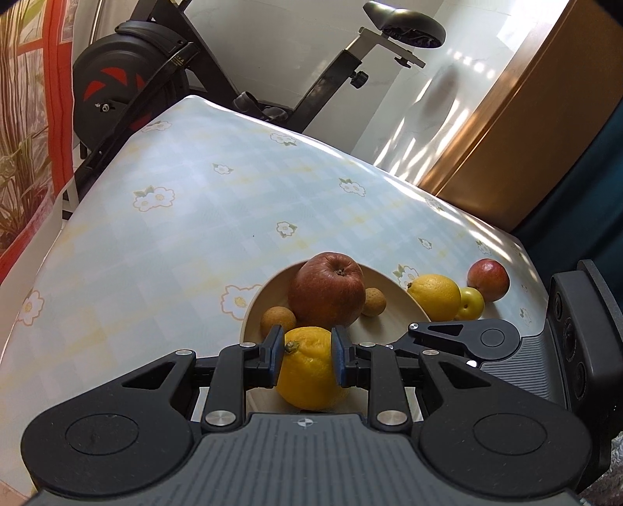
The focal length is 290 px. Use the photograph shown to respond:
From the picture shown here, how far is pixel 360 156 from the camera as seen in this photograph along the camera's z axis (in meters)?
1.09

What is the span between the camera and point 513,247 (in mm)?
612

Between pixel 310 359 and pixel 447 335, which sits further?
pixel 447 335

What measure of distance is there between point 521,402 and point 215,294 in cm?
22.7

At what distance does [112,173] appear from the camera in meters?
0.27

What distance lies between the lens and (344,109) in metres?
1.03

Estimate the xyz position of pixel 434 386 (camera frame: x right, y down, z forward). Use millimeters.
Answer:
(37, 36, 73)

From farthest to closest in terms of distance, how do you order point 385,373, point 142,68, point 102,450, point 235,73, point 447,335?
point 235,73, point 142,68, point 447,335, point 385,373, point 102,450

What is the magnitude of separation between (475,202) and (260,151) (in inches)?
20.81

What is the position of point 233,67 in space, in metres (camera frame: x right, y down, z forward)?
(-0.271, -0.725, 0.874)

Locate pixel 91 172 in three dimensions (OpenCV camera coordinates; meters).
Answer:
(-0.737, -0.312, 0.757)

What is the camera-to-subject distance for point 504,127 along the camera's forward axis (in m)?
0.45

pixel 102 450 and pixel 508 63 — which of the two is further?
pixel 508 63

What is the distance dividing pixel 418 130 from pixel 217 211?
2.216 ft

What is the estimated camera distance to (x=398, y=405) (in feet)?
0.21

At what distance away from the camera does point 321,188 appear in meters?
0.39

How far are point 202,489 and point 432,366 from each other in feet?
0.25

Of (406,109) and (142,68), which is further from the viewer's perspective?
(406,109)

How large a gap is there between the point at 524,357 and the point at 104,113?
1.09 m

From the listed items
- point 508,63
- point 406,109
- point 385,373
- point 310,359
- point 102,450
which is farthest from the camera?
point 406,109

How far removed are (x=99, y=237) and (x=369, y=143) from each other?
1023 millimetres

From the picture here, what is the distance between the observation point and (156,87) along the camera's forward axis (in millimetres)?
624

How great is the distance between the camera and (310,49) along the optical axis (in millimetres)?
830
